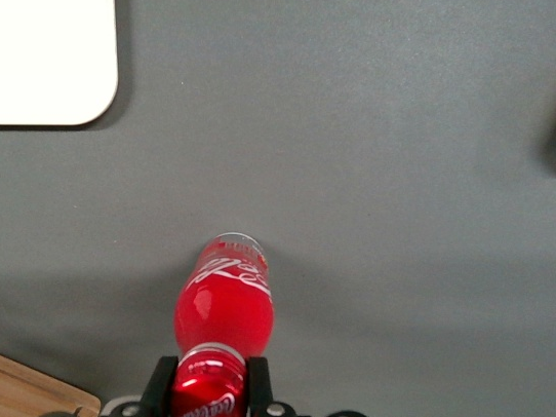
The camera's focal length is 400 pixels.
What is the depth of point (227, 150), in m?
0.293
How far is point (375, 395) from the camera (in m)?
0.333
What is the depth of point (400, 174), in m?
0.294
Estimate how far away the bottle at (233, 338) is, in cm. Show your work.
Actual size: about 4.4 cm
Opposite edges: (175, 336), (268, 340)
Apparent size = sqrt((268 - 175)^2 + (340 - 336)^2) = 93 px
Distance = focal length * actual size / apparent size = 400 * 4.4 / 93 = 18.9 cm
